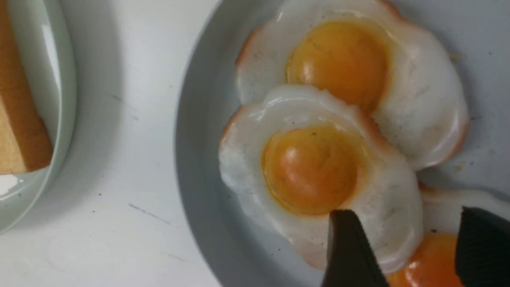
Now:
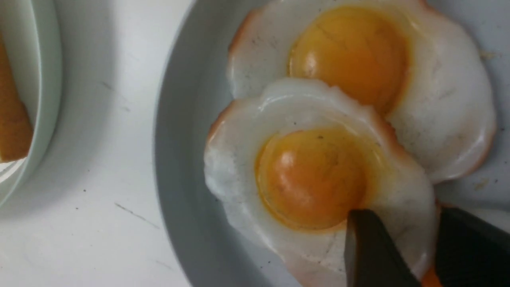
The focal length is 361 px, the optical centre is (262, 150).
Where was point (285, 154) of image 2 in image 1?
[286, 150]
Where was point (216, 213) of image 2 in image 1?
[225, 208]
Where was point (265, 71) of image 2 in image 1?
[265, 80]
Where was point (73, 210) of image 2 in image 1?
[90, 214]
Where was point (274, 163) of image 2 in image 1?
[277, 158]
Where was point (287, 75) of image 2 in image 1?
[286, 81]
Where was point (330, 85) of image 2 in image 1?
[320, 89]
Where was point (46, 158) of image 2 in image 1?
[64, 167]
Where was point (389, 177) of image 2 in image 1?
[377, 166]
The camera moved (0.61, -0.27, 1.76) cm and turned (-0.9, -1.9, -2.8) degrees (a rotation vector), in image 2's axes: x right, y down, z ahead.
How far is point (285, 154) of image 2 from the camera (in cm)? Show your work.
Match in image 1: (286, 150)
Lens distortion: small
With the camera's turn undone = (286, 150) rotated by (0.9, 1.9, 2.8) degrees = (298, 146)
Parallax in x = 298 - 285 = 13 px
Pixels from centre = 298 - 262 = 36 px
Depth = (focal length · move right - pixels from centre · move ahead) / parallax = (361 · 0.61 - 36 · 1.76) / 13 = (220.21 - 63.36) / 13 = 156.85 / 13 = 12.1 cm
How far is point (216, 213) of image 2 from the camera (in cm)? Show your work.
Match in image 1: (225, 208)
Lens distortion: small
With the camera's turn undone = (225, 208) rotated by (0.9, 1.9, 2.8) degrees = (234, 200)
Parallax in x = 234 - 216 = 18 px
Pixels from centre = 234 - 262 = -28 px
Depth = (focal length · move right - pixels from centre · move ahead) / parallax = (361 · 0.61 - (-28) · 1.76) / 18 = (220.21 - (-49.28)) / 18 = 269.49 / 18 = 15.0 cm
